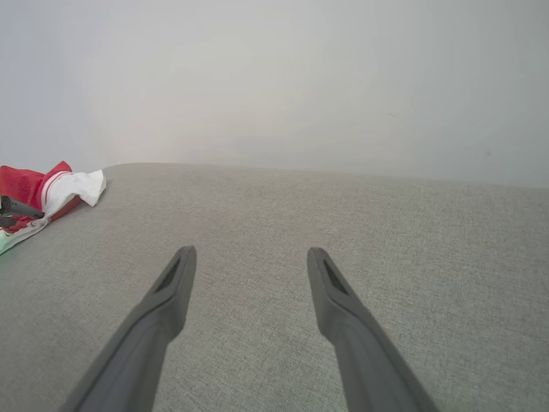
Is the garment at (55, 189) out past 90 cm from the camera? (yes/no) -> No
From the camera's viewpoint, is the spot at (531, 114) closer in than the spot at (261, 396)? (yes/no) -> No
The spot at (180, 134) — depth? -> 71.5 cm
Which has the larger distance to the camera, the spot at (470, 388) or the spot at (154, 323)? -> The spot at (470, 388)
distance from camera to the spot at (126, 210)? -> 38.4 cm
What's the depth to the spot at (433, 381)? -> 16.0 cm
